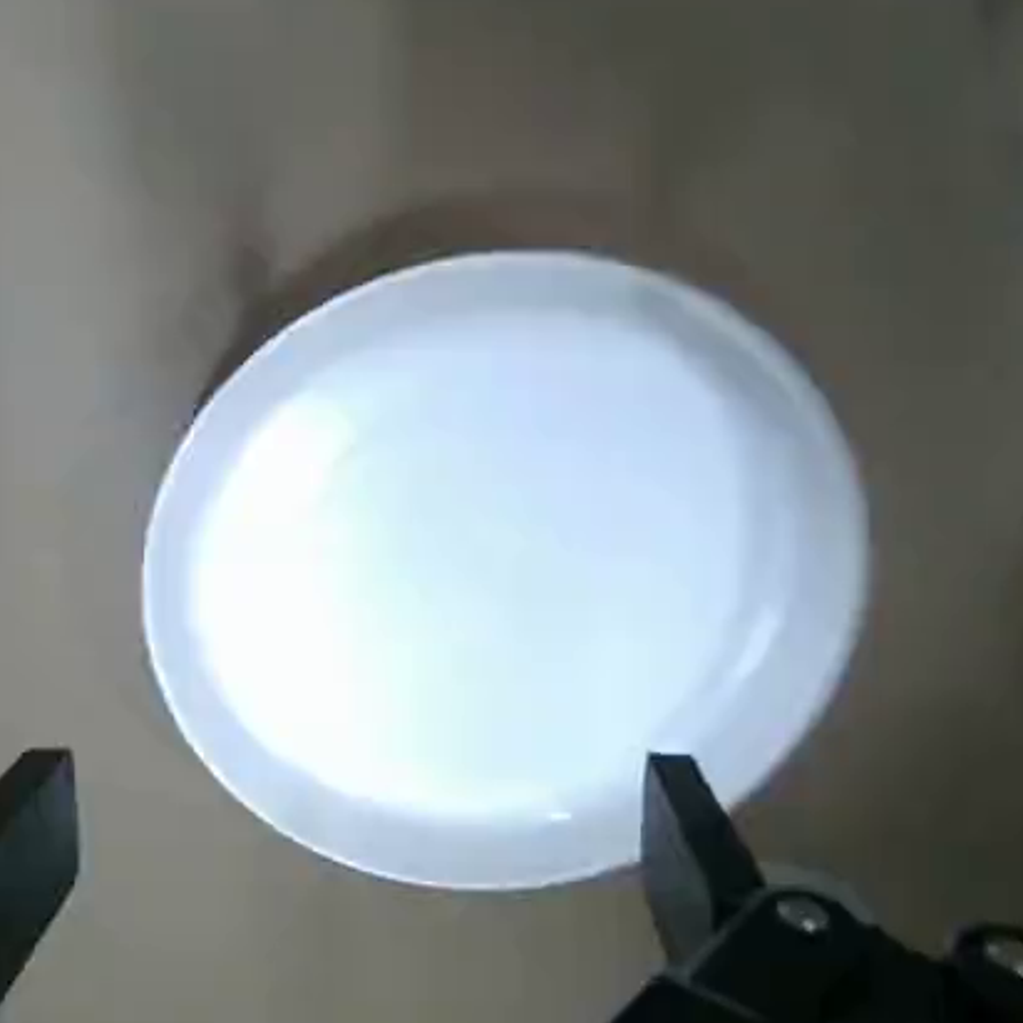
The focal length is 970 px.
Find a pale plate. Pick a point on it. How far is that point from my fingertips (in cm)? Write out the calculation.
Where the fingertips would meet: pixel (365, 770), depth ≈ 15.6 cm
Pale plate: pixel (505, 569), depth ≈ 26.7 cm
Forward = object depth - fingertip depth = 26.7 - 15.6 = 11.1 cm
Right of the fingertips ≈ 3.3 cm
Down from the fingertips ≈ -2.0 cm
Total distance = √(forward² + right² + down²) = √(11.1² + 3.3² + (-2.0)²) = 11.8 cm
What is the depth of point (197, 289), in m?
0.238
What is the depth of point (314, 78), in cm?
22.0
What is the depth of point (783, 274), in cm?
24.1
